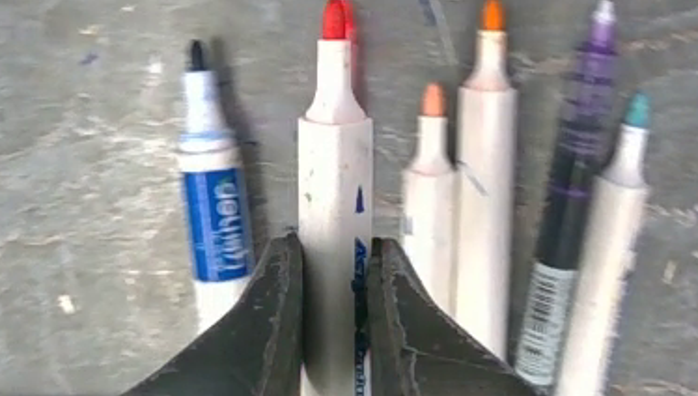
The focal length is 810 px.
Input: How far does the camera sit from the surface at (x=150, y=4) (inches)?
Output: Roughly 7.9in.
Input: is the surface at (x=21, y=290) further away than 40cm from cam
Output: No
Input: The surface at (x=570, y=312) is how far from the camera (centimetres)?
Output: That's 19.7cm.
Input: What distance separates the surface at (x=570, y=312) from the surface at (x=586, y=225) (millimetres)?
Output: That's roughly 22mm.
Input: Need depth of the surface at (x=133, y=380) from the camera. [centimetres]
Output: The surface at (x=133, y=380) sits about 22.4cm away.
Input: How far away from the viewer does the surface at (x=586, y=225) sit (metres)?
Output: About 0.192m.
